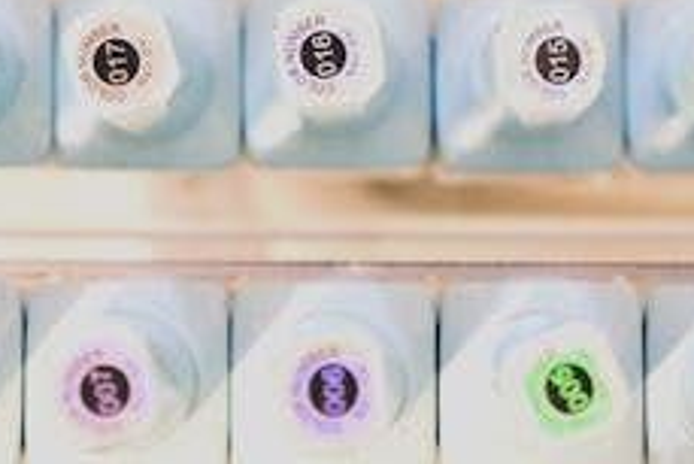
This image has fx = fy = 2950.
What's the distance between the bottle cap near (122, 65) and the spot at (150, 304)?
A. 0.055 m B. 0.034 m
B
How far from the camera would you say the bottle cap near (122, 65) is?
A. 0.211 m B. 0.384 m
B
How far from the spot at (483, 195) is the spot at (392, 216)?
0.013 m.
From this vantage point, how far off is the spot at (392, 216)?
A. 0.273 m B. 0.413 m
B
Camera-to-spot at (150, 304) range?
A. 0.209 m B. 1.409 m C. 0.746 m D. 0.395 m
D
